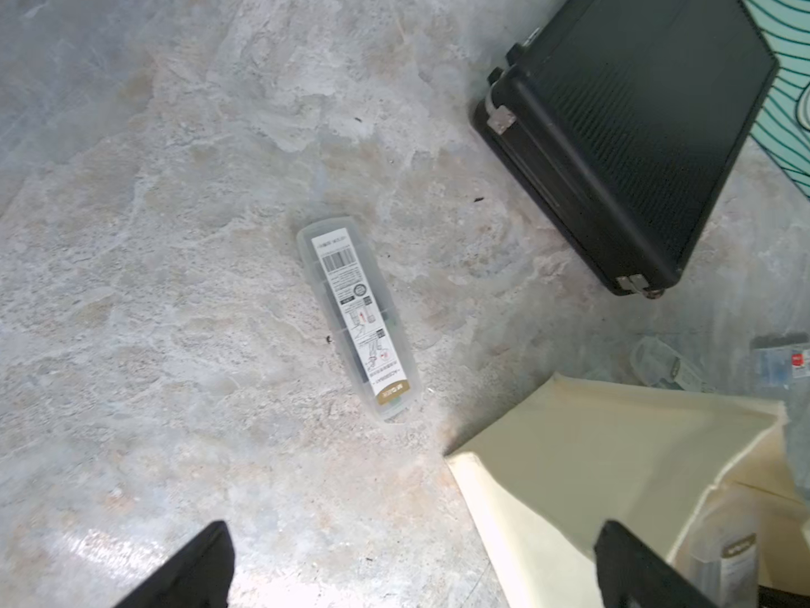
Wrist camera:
Q: To set a sponge in the same half of the image as the black briefcase, should the robot put it in the right or left half?
Options: left | right
A: right
Q: To separate the black briefcase from the gripper, is it good advice to move the black briefcase toward the camera image's right?
Options: yes | no
A: yes
